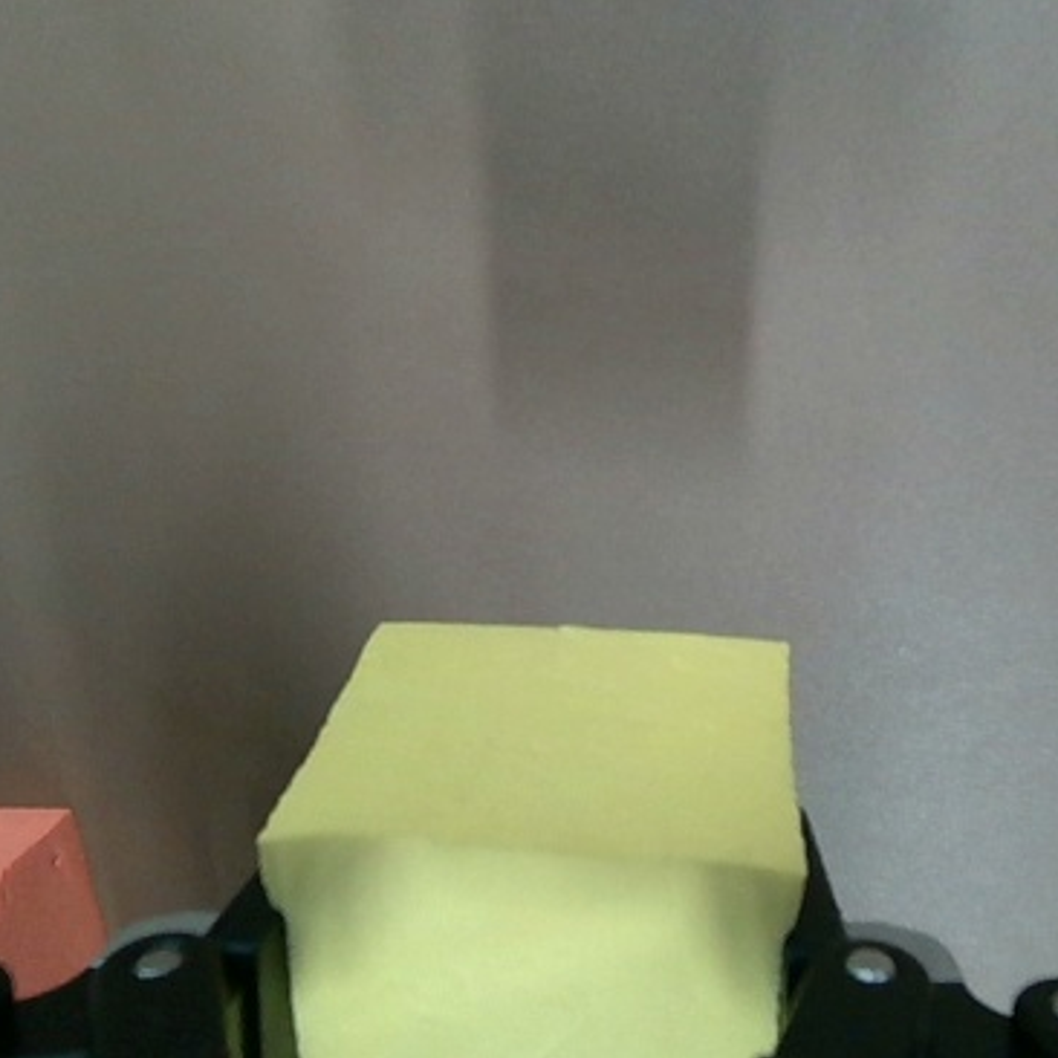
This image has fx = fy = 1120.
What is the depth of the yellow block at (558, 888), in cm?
12.7
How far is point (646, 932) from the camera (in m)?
0.123
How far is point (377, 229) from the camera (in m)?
0.297
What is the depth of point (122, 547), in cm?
33.9
